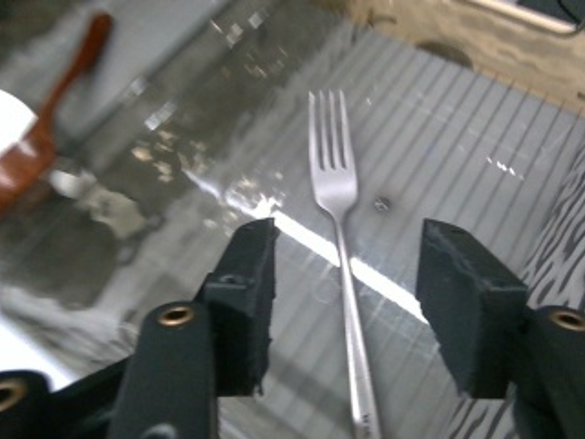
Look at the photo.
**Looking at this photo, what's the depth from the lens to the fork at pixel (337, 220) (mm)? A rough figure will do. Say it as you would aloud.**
two hundred five millimetres

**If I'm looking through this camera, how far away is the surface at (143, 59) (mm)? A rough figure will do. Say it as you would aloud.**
two hundred sixty-seven millimetres

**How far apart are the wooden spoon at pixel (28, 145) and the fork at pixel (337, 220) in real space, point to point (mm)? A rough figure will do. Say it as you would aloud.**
one hundred sixty-five millimetres

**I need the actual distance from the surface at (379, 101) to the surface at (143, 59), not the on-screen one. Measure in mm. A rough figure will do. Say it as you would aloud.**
one hundred fifty-eight millimetres

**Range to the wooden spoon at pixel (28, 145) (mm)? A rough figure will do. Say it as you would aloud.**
two hundred ten millimetres

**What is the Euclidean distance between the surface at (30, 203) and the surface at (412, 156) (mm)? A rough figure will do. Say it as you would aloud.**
one hundred seventy-nine millimetres

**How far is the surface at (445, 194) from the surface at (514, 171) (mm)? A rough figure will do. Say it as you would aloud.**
forty-two millimetres

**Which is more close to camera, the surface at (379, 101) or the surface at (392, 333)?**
the surface at (392, 333)

